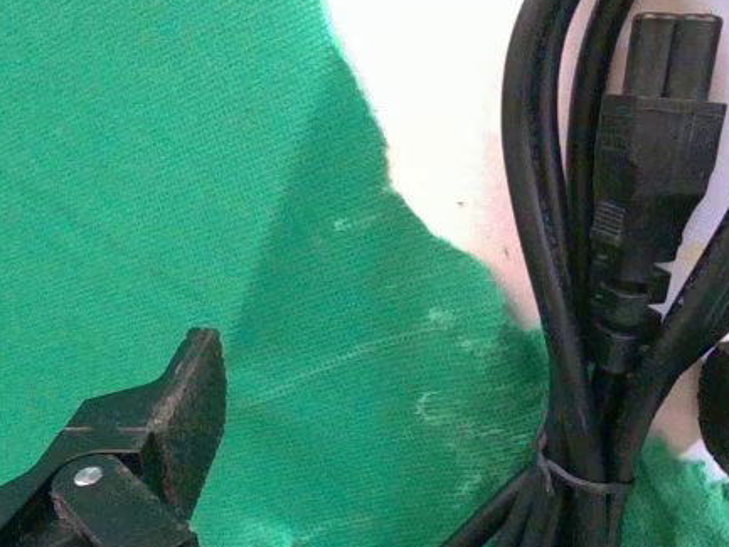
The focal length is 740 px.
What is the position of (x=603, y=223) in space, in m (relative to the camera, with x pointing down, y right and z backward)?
(-0.009, 0.041, -0.123)

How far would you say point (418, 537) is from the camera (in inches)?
6.56

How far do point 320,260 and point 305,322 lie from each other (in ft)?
0.050

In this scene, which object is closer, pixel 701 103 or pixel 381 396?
pixel 701 103

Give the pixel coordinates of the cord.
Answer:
[670, 202]

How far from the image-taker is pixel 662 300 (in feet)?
0.410

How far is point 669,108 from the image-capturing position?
0.112 metres

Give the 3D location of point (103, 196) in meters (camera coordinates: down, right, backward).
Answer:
(-0.017, -0.057, -0.166)

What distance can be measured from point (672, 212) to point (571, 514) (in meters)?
0.059

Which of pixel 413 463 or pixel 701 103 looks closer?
pixel 701 103

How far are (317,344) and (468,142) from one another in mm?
55

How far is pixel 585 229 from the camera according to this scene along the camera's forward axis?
0.128 m

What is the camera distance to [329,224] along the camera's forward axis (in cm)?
15.3

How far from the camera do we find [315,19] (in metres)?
0.139

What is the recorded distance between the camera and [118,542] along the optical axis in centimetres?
9.2

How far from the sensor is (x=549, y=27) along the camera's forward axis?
0.121 m

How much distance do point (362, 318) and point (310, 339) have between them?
14 millimetres
